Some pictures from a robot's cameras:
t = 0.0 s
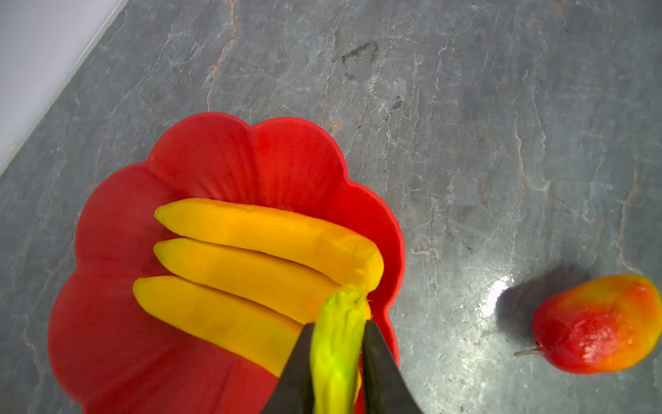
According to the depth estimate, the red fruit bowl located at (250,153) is 19 cm from the camera.
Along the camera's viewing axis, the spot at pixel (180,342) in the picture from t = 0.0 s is 20 cm out.
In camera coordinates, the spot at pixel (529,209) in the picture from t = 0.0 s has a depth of 20 cm.
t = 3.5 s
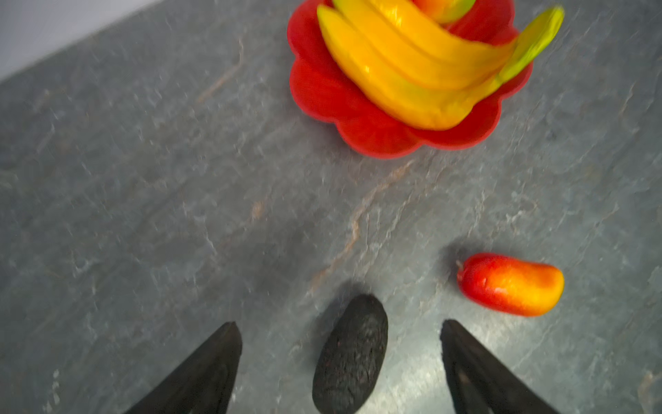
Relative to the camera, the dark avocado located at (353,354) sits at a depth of 19 cm.
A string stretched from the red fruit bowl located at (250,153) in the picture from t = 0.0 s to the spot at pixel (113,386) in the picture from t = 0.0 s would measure 19 cm.
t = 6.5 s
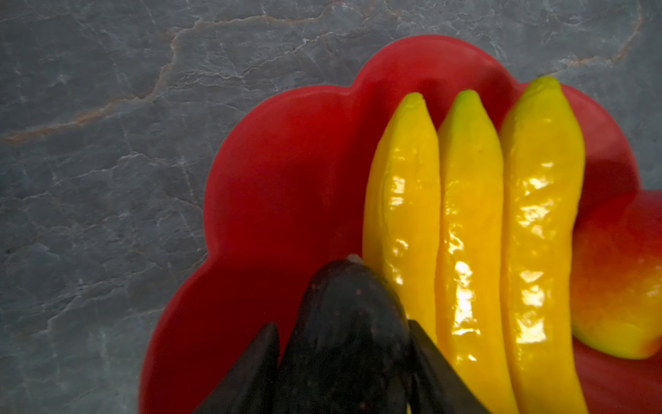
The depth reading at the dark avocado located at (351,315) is 7 cm.
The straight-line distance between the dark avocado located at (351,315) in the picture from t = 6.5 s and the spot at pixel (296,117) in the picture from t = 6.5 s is 8 cm.
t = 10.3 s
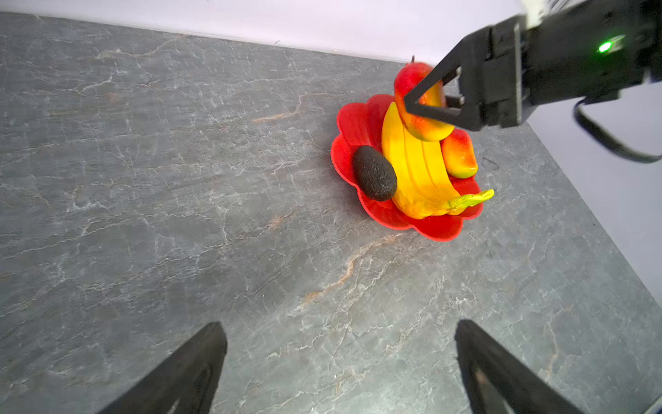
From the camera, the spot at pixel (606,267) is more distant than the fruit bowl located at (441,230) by 12 cm.
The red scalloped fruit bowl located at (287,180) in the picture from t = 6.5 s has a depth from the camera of 11 cm.
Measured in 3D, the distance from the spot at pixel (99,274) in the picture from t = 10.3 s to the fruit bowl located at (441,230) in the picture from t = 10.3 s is 40 cm.
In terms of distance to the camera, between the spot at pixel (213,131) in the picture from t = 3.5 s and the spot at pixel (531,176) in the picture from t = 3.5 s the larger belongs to the spot at pixel (213,131) in the picture from t = 3.5 s.
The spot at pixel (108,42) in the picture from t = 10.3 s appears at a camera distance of 37 cm.
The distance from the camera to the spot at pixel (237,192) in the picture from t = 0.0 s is 21 cm.
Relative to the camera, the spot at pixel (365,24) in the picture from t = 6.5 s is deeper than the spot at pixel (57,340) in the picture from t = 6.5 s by 5 cm.
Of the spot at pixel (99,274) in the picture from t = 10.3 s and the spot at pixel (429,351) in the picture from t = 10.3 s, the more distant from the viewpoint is the spot at pixel (429,351) in the picture from t = 10.3 s.
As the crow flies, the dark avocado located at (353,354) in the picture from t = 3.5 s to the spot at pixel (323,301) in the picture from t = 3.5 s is 6 cm.
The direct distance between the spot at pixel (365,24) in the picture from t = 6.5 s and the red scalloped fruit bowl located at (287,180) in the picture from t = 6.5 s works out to 13 cm.
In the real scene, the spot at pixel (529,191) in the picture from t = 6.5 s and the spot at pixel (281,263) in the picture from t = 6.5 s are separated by 11 cm, point to point.
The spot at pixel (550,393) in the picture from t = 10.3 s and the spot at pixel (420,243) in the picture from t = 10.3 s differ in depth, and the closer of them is the spot at pixel (550,393) in the picture from t = 10.3 s.
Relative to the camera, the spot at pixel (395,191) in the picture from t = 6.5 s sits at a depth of 10 cm.
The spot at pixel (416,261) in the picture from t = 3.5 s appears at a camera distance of 24 cm.
